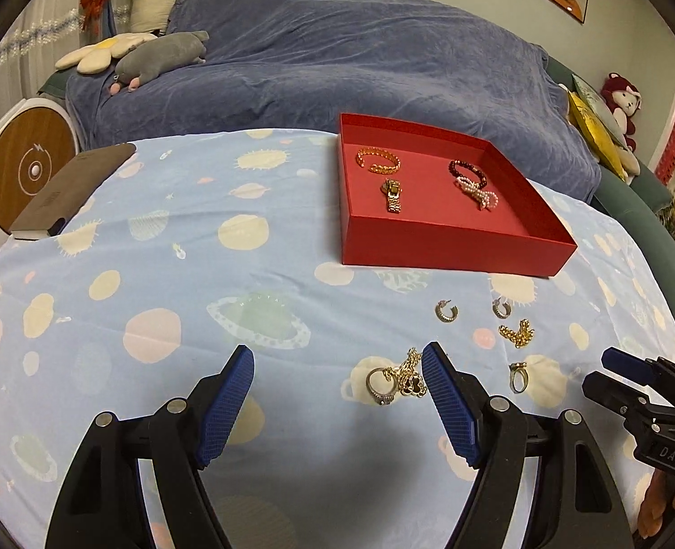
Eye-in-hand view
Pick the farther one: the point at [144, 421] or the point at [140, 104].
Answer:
Probably the point at [140, 104].
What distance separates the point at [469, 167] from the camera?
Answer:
I'd say 14.5in.
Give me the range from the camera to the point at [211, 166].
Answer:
The depth is 11.7in.
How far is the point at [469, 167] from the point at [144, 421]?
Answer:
About 17.8in.
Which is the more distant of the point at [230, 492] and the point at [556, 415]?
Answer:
The point at [556, 415] is further.
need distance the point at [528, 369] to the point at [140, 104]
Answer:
Estimated: 44.4in.
